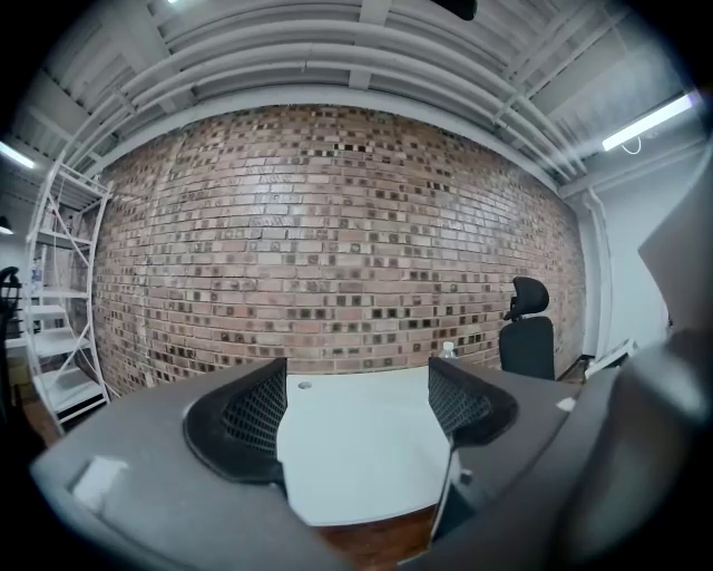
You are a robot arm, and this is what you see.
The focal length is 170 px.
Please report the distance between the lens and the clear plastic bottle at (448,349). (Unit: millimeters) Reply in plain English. The camera is separated from the clear plastic bottle at (448,349) by 471 mm.
